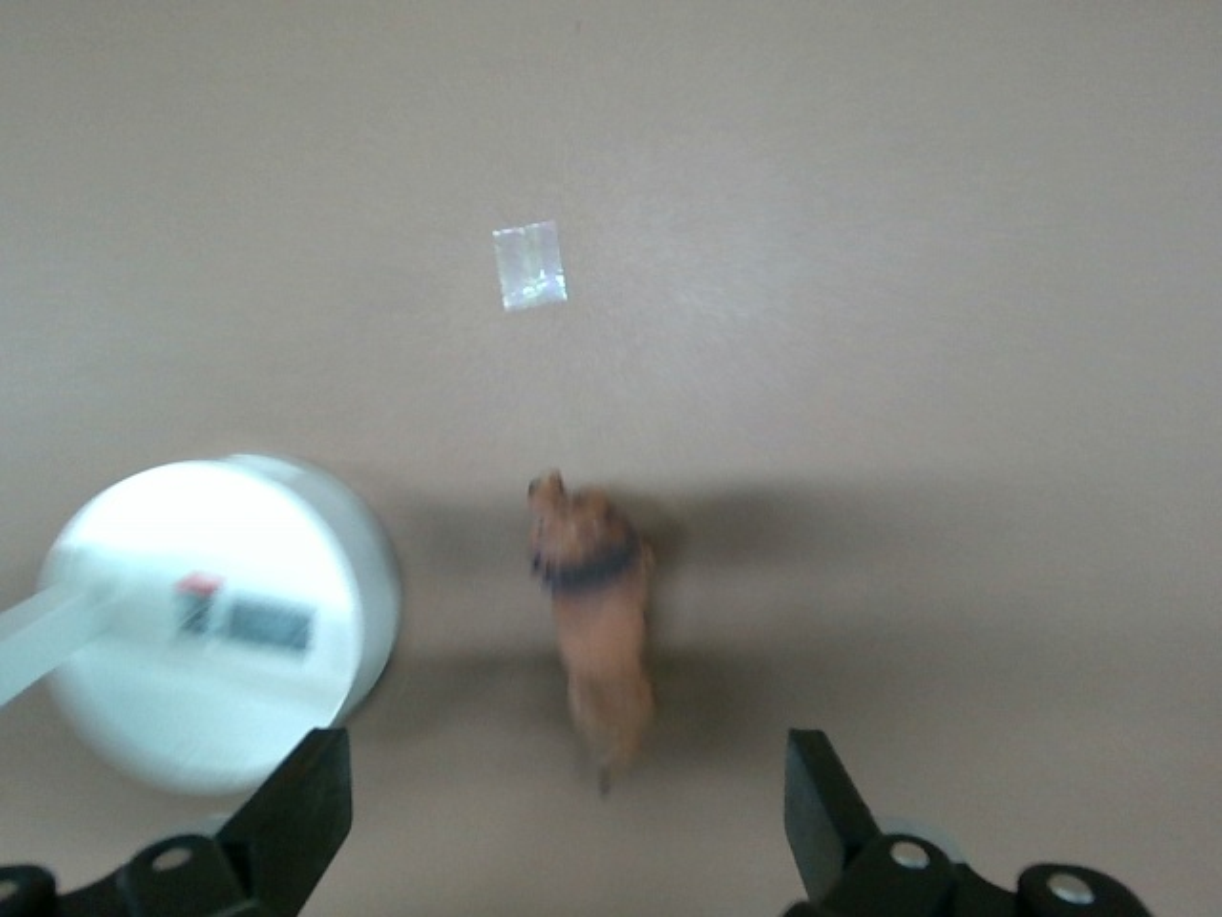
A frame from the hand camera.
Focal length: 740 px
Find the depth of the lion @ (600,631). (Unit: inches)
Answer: approx. 9.3in
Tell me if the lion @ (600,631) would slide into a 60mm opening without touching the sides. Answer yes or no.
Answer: yes
